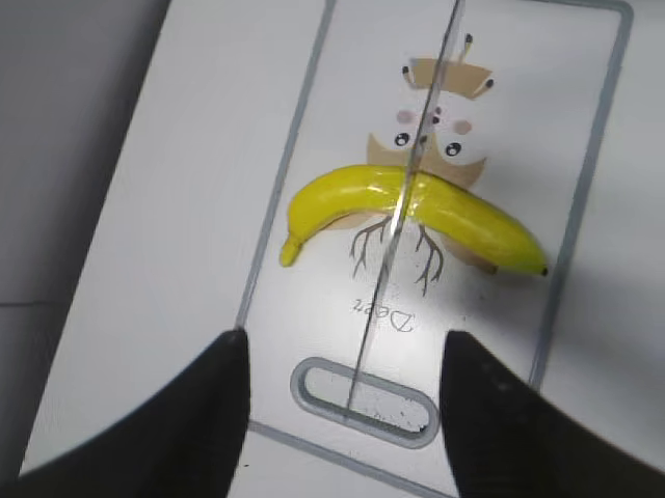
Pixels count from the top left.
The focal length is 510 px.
Test item: indicate whether the banana at pixel (416, 212) is located left or right of the gripper.

Right

If the gripper moves 10cm in the direction it points, is it still short of the banana at pixel (416, 212), or not?

Yes

